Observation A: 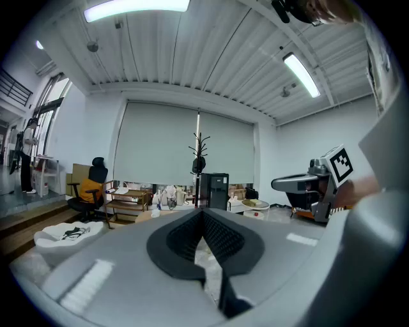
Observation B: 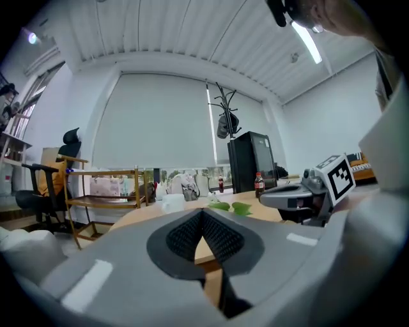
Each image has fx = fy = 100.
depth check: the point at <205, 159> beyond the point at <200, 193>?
Yes
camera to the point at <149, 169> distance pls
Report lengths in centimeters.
About 119 cm
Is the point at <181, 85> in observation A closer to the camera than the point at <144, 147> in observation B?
No
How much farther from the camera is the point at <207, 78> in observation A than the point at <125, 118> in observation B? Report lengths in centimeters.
57 cm
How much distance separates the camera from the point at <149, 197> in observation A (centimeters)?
About 170 cm
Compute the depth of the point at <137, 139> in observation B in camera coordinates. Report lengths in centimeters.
About 114 cm
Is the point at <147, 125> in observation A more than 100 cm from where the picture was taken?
Yes
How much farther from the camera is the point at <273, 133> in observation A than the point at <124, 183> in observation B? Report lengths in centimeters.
197 cm
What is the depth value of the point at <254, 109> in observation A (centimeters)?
About 256 cm
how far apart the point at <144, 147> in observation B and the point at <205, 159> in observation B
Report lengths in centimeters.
About 87 cm
